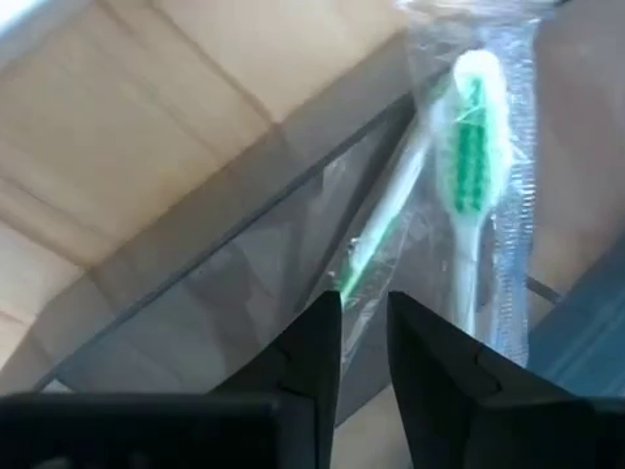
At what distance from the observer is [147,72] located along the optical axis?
0.388 ft

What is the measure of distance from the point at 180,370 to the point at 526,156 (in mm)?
160

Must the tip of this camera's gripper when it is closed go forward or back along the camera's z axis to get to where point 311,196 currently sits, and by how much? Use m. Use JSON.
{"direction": "forward", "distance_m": 0.038}

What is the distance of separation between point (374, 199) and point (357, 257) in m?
0.021

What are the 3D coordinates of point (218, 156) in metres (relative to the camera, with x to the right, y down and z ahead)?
(-0.029, -0.024, 0.132)

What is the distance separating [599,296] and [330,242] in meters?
0.164

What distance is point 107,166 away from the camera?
123mm

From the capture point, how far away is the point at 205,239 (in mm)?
140

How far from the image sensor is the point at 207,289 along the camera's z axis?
0.147 m

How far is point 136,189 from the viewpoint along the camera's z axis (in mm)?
128

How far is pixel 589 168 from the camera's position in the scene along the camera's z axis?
18.7 cm

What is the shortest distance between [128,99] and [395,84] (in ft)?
0.275

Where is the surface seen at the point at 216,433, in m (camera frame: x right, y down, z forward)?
(-0.008, 0.017, 0.036)

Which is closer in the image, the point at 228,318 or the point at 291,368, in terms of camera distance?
the point at 291,368

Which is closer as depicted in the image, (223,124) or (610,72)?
(223,124)

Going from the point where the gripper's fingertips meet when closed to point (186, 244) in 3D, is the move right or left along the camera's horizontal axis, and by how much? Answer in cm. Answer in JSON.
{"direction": "left", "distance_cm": 5.4}

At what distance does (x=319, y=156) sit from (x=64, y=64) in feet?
0.251

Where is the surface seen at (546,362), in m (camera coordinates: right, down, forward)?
(0.128, 0.070, 0.226)

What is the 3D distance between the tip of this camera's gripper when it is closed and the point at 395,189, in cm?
5.4

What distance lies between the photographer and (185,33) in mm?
118

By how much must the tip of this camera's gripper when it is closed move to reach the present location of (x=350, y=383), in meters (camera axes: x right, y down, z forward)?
(0.003, 0.046, 0.075)

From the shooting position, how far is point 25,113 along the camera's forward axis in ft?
0.369

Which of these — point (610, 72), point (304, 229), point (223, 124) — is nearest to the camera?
point (223, 124)

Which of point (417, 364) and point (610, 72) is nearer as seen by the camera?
point (417, 364)

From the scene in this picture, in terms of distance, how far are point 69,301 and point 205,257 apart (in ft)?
0.141

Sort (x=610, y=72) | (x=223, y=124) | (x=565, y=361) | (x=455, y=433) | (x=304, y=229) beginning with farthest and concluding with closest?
(x=565, y=361)
(x=610, y=72)
(x=304, y=229)
(x=223, y=124)
(x=455, y=433)

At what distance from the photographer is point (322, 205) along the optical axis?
150 millimetres
